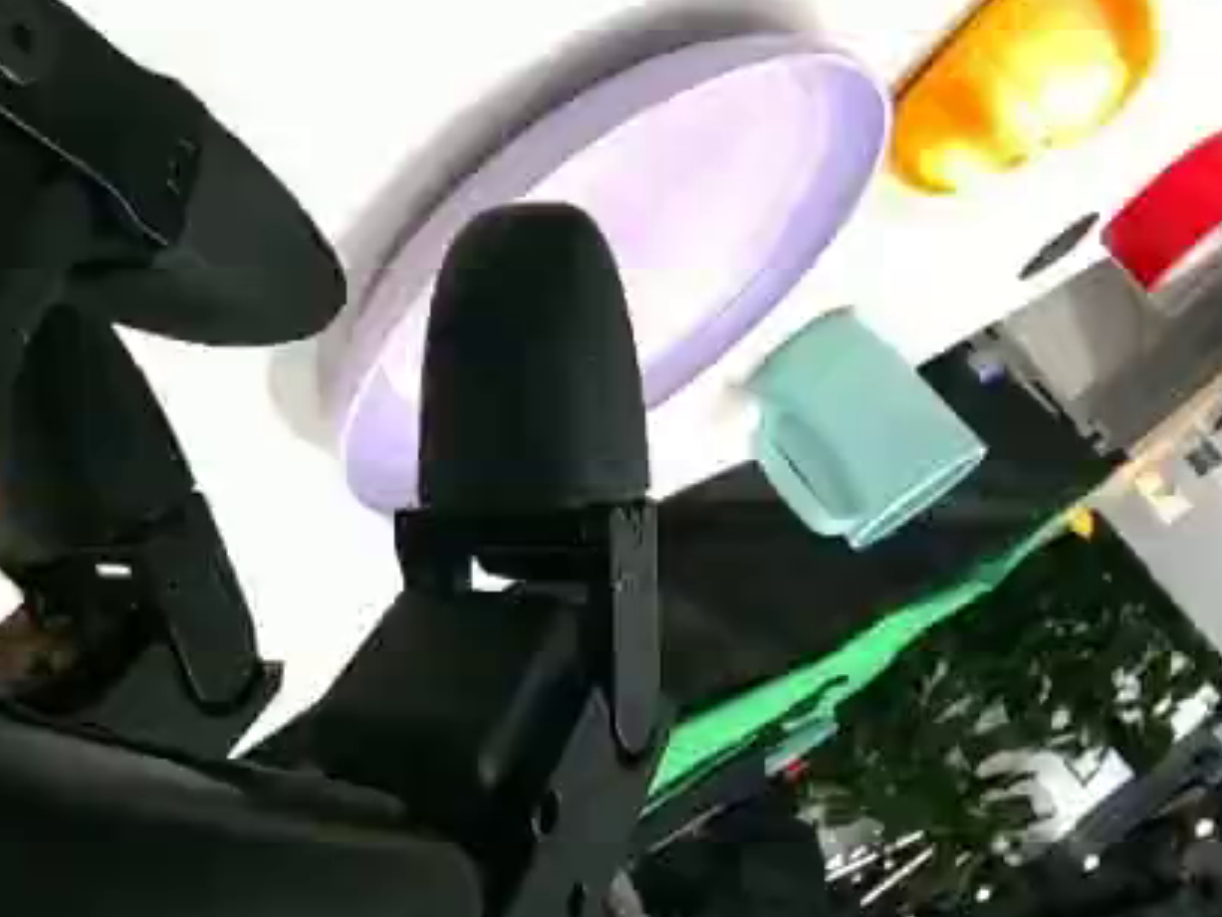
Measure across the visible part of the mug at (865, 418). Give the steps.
Actual size ~ 8.7 cm
Edge pixels: (780, 498), (915, 372)
Size in pixels = sqrt((915 - 780)**2 + (498 - 372)**2) = 185 px
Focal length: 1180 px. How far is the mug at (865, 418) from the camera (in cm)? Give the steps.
Distance = focal length * actual size / size in pixels = 1180 * 8.7 / 185 = 55.5 cm
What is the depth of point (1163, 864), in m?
4.191
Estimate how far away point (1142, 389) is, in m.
1.888
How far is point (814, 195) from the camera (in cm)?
38.2
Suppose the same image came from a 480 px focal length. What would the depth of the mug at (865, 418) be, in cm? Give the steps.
Distance = focal length * actual size / size in pixels = 480 * 8.7 / 185 = 22.6 cm
